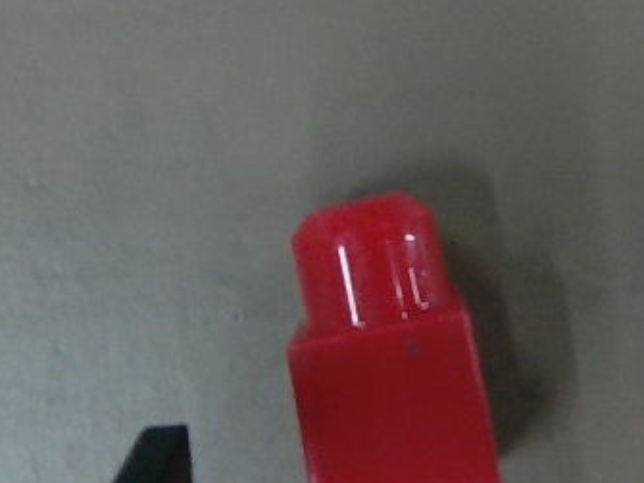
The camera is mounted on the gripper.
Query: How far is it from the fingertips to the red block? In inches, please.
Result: 0.9
